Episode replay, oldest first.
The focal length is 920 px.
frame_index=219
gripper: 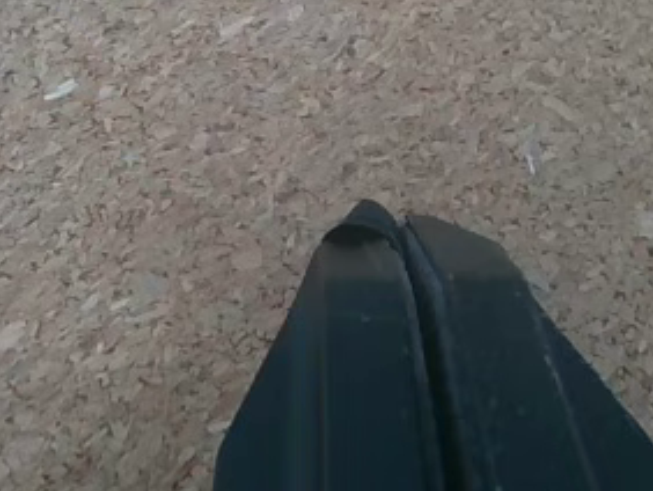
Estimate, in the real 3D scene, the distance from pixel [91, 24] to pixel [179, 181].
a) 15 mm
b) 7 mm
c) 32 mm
c) 32 mm
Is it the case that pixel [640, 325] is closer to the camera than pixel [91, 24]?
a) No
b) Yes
b) Yes
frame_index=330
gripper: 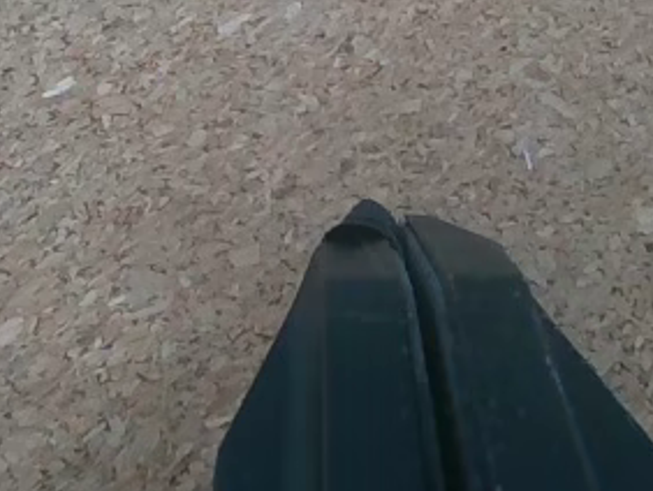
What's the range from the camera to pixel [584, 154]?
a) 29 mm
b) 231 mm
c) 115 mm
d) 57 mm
c) 115 mm
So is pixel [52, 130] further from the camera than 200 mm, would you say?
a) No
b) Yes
a) No
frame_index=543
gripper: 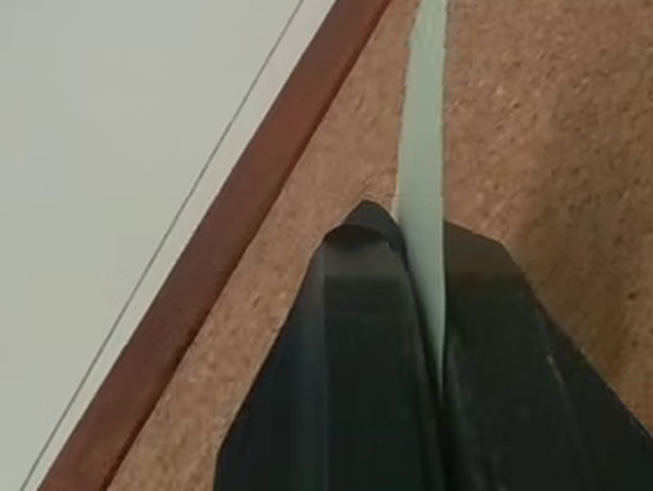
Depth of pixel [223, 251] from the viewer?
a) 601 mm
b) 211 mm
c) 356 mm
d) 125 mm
b) 211 mm
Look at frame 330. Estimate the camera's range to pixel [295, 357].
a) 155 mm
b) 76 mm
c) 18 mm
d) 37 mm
b) 76 mm
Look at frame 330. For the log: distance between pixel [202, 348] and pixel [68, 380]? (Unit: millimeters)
15 mm
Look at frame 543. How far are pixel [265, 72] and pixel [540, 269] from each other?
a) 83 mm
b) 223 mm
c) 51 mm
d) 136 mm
d) 136 mm
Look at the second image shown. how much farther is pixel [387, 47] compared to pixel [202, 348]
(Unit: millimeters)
23 mm
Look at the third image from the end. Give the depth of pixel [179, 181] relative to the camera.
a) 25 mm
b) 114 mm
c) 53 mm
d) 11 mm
b) 114 mm
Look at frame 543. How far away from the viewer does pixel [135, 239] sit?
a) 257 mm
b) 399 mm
a) 257 mm
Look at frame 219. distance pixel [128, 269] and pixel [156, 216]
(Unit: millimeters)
8 mm
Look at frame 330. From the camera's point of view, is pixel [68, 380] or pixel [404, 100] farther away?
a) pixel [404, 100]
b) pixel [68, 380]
a) pixel [404, 100]
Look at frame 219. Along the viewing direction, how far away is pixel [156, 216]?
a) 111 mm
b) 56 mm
a) 111 mm
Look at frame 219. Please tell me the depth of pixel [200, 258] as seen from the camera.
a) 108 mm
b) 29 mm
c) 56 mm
a) 108 mm
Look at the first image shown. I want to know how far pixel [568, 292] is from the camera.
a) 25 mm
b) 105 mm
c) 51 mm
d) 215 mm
b) 105 mm
